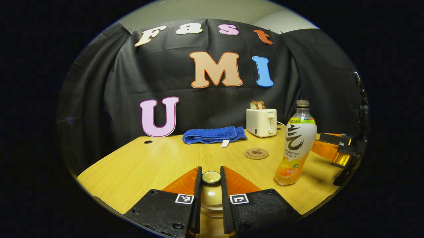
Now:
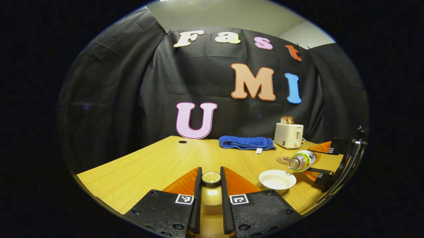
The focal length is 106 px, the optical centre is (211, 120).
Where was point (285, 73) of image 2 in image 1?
[252, 57]
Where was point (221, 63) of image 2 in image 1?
[180, 54]
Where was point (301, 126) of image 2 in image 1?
[273, 110]
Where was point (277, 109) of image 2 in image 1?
[245, 94]
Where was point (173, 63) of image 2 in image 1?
[134, 63]
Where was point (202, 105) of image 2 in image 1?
[164, 101]
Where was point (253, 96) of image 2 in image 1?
[216, 84]
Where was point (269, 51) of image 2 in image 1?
[235, 36]
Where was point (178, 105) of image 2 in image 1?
[141, 104]
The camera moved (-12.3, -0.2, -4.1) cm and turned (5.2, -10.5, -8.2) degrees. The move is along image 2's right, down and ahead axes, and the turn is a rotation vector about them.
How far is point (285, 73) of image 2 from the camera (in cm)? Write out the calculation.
Match in image 1: (252, 57)
Lens distortion: too large to triangulate
Estimated depth ≈ 76.7 cm
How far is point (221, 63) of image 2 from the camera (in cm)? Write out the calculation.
Match in image 1: (180, 54)
Lens distortion: too large to triangulate
Estimated depth ≈ 80.0 cm
